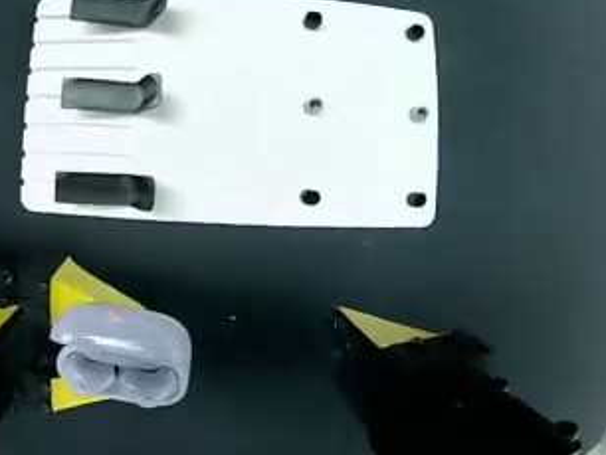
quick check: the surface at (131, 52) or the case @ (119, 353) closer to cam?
The case @ (119, 353).

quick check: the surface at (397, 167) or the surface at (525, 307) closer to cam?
The surface at (397, 167).

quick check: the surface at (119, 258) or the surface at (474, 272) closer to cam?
The surface at (119, 258).

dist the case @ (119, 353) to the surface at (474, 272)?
0.288 m.

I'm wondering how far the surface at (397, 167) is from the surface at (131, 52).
0.202 m.

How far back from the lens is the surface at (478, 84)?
0.310 m.

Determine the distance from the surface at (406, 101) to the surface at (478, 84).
0.077 m.

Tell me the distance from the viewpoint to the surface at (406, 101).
0.290 m.

